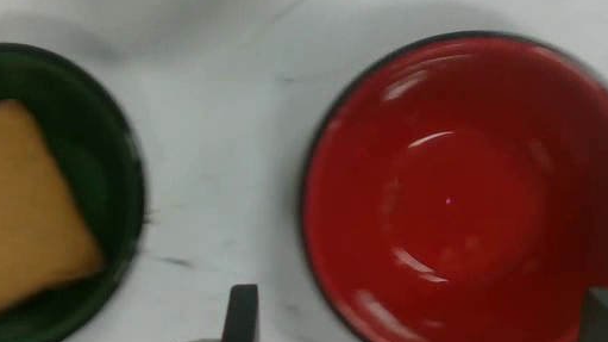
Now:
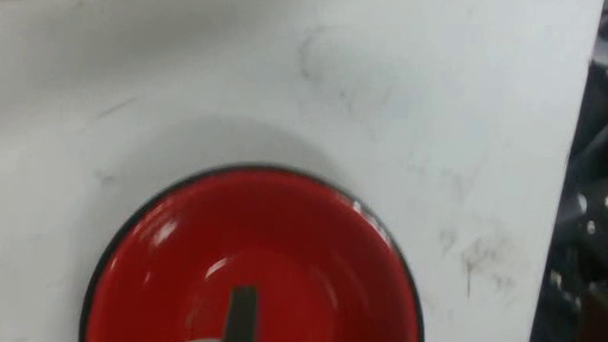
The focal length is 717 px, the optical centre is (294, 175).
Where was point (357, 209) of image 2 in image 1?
[569, 64]
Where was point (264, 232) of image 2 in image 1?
[460, 110]
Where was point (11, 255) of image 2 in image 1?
[209, 166]
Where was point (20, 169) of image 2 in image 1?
[205, 82]
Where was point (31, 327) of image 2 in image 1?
[239, 231]
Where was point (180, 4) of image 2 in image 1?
out of view
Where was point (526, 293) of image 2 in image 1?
out of view
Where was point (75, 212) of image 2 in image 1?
[263, 117]
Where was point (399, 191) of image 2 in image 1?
[596, 50]
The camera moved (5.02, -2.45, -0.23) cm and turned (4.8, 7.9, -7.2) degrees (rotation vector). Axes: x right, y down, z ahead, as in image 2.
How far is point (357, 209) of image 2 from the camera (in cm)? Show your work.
Same point in image 1: (569, 64)
Lens distortion: small
With the camera's turn undone = (569, 64) rotated by (-4.8, -7.9, 7.2) degrees = (467, 156)
Parallax in x = 467 - 357 = 110 px
Pixels from centre = 467 - 294 = 173 px
Depth = (focal length × move right - pixels from centre × move ahead) / parallax = (717 × 5.02 - 173 × (-0.23)) / 110 = (3599.34 - (-39.79)) / 110 = 3639.13 / 110 = 33.1 cm
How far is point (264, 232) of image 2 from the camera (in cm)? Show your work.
Same point in image 1: (460, 110)
Lens distortion: small
With the camera's turn undone = (460, 110) rotated by (-4.8, -7.9, 7.2) degrees = (361, 186)
Parallax in x = 361 - 264 = 97 px
Pixels from centre = 361 - 294 = 67 px
Depth = (focal length × move right - pixels from centre × move ahead) / parallax = (717 × 5.02 - 67 × (-0.23)) / 97 = (3599.34 - (-15.41)) / 97 = 3614.75 / 97 = 37.3 cm
